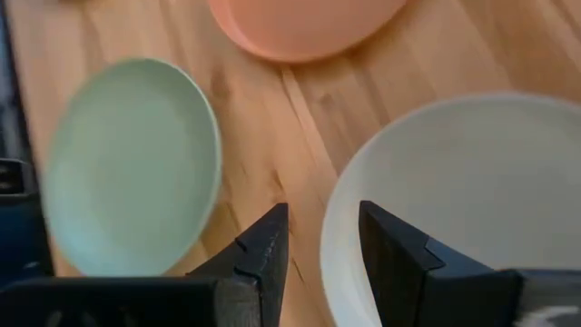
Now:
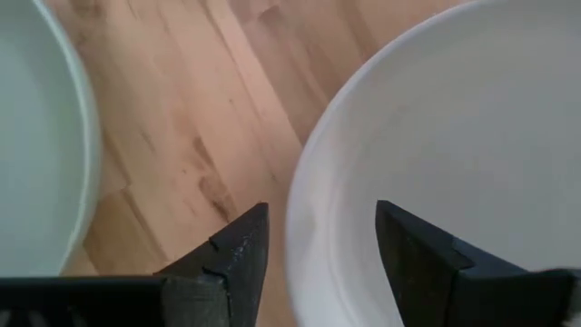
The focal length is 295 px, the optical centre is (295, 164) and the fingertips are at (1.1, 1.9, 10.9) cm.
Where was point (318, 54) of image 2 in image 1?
[352, 123]
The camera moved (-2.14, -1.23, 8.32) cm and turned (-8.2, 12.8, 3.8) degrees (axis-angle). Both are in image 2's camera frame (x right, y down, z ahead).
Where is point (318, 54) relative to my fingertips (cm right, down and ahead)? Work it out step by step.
Match in image 1: (352, 123)
Lens distortion: small
Corrected for the turn = (352, 123) rotated by (8.2, -12.8, -3.8) degrees = (282, 78)
Disparity in x = 282 − 318 = -36 px
Pixels from centre = 282 − 295 = -13 px
Depth = (focal length × move right − pixels from centre × move ahead) / disparity = (295 × (-2.14) − (-13) × 8.32) / (-36) = (-631.3 − (-108.16)) / (-36) = -523.14 / (-36) = 14.5 cm
Right of the camera = (x − centre x) × depth / focal length = (318 − 295) × 14.5 / 295 = 1.1 cm
Down from the camera = (y − centre y) × depth / focal length = (54 − 164) × 14.5 / 295 = -5.4 cm
From the fingertips = (right, down, depth) − fingertips = (1.1, -5.4, 14.5) − (1.1, 1.9, 10.9) = (0.0, -7.3, 3.6) cm
Would closing now pinch that exact spot? no
